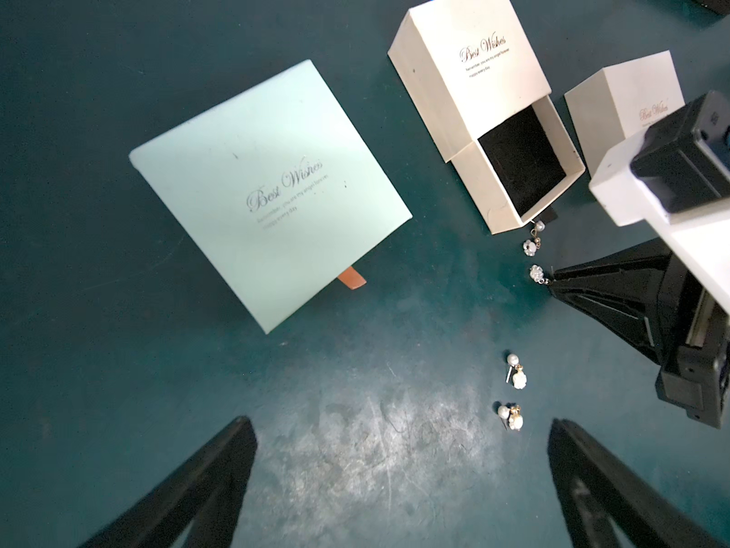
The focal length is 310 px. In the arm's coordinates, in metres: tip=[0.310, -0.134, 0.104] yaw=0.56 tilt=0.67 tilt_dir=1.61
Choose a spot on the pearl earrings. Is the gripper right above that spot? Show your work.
Pearl earrings: pixel (520, 379)
Where the gripper would land: (346, 374)
Offset right in the image ≈ 0.125 m
Offset up in the image ≈ -0.013 m
Image right, in the arm's axes = (cos(yaw), sin(yaw)) = (cos(0.56), sin(0.56)) = (0.847, 0.531)
Image up, in the arm's axes = (-sin(yaw), cos(yaw)) = (-0.531, 0.847)
Move = offset right × image right + offset up × image up = 0.125 × (0.847, 0.531) + (-0.013) × (-0.531, 0.847) = (0.113, 0.055) m
New position = tip + move = (0.310, -0.134) + (0.113, 0.055) = (0.423, -0.079) m
Length of the move = √(0.113² + 0.055²) = 0.126 m
Lined up (within 0.02 m)? 0.126 ≥ 0.02, so no
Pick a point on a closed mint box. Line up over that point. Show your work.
Closed mint box: pixel (268, 190)
Where the gripper would land: (346, 374)
Offset right in the image ≈ -0.045 m
Offset up in the image ≈ 0.087 m
Image right, in the arm's axes = (cos(yaw), sin(yaw)) = (cos(0.56), sin(0.56)) = (0.847, 0.531)
Image up, in the arm's axes = (-sin(yaw), cos(yaw)) = (-0.531, 0.847)
Move = offset right × image right + offset up × image up = -0.045 × (0.847, 0.531) + 0.087 × (-0.531, 0.847) = (-0.084, 0.050) m
New position = tip + move = (0.310, -0.134) + (-0.084, 0.050) = (0.226, -0.084) m
Length of the move = √((-0.084)² + 0.050²) = 0.098 m
Already lined up (within 0.02 m)? 0.098 ≥ 0.02, so no
